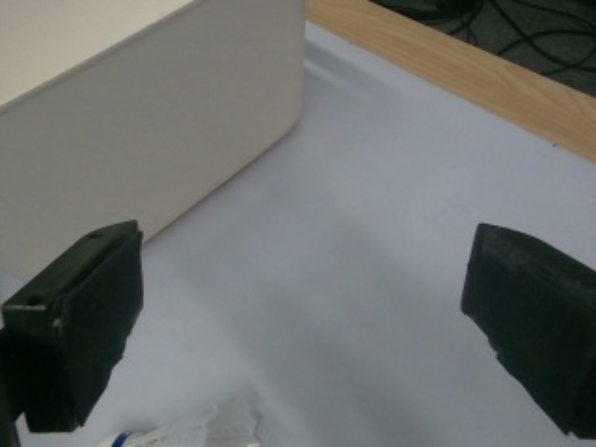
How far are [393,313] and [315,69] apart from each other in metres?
0.24

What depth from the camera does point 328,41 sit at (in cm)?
40.2

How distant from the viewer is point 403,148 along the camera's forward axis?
32.5cm

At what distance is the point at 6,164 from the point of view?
16.1cm

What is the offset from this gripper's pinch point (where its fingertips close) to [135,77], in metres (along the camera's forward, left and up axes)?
(0.069, 0.074, 0.074)

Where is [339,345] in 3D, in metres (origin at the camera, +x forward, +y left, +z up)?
(0.243, -0.024, -0.072)

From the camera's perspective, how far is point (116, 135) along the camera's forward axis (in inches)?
7.65

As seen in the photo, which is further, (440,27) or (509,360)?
(440,27)

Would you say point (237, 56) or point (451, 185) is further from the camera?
point (451, 185)

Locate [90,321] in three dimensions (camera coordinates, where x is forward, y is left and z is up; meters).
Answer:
(0.068, 0.036, -0.017)

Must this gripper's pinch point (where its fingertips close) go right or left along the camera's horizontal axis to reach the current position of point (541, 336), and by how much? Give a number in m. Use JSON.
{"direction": "right", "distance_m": 0.043}

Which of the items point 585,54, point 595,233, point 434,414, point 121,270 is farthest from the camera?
point 585,54

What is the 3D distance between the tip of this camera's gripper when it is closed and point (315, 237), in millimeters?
170

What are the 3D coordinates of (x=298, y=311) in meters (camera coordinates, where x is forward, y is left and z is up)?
(0.254, 0.000, -0.055)

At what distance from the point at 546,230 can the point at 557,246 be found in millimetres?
13

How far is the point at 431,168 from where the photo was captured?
0.31 metres

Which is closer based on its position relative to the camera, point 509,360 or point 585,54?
point 509,360

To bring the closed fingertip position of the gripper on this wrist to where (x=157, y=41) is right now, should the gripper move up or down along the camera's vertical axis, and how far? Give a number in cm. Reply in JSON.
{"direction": "up", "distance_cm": 8.9}

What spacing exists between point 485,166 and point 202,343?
0.24m

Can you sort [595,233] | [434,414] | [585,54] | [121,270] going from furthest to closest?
[585,54] → [595,233] → [434,414] → [121,270]

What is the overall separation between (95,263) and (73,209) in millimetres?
156

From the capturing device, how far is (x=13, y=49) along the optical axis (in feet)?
0.95

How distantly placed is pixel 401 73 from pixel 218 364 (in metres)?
0.29

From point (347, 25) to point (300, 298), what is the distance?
335 mm

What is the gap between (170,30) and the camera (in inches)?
7.10

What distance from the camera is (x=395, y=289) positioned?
26.2 cm

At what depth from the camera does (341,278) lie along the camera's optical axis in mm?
266
